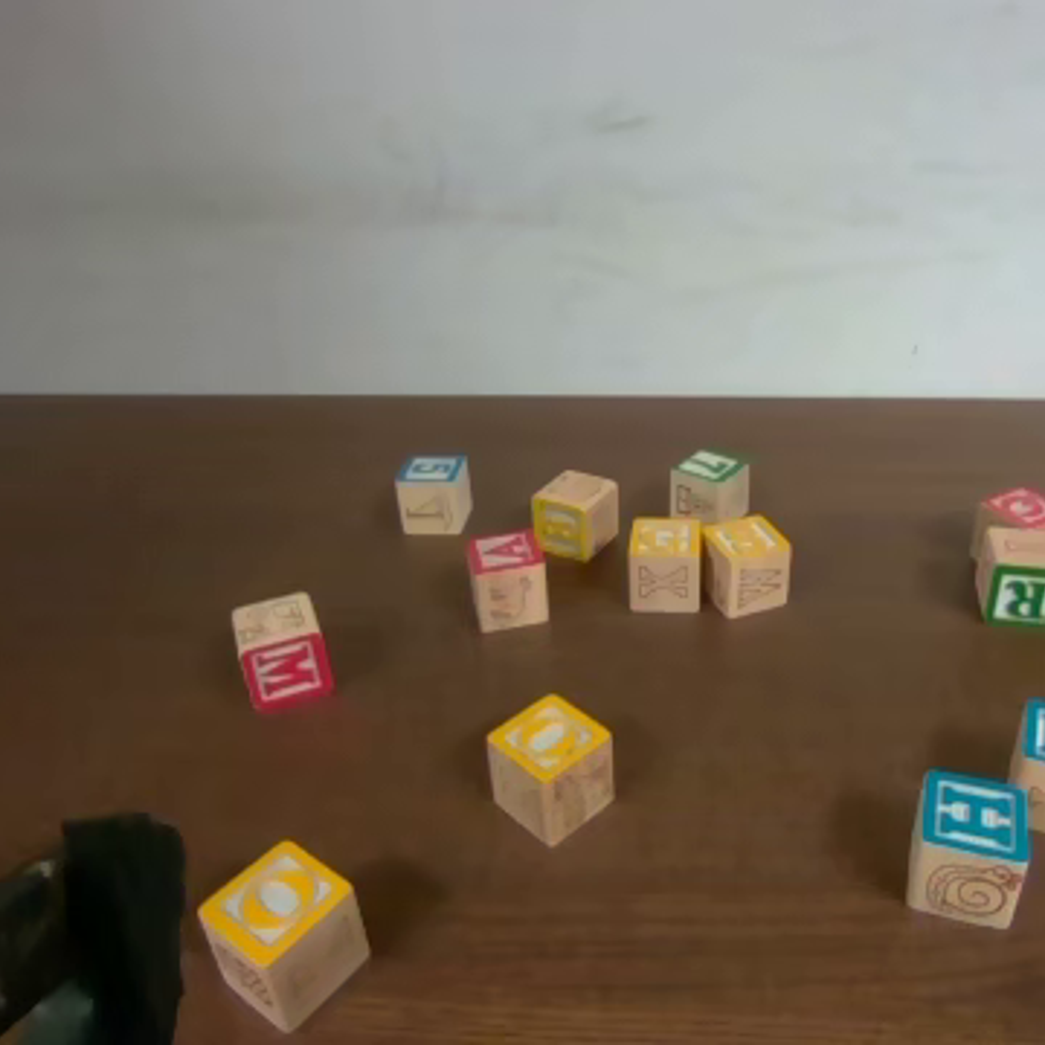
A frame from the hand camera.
Q1. To push the block at (x=285, y=933) off the nearer of the photo's left and right edges, which side of it do I poke, left or right?
A. left
B. right
A1. B

Q2. To bring the block at (x=285, y=933) into the middle of the view after focusing on the cube at (x=970, y=840), should I tell the operator to pan left or right?
A. right
B. left
A2. B

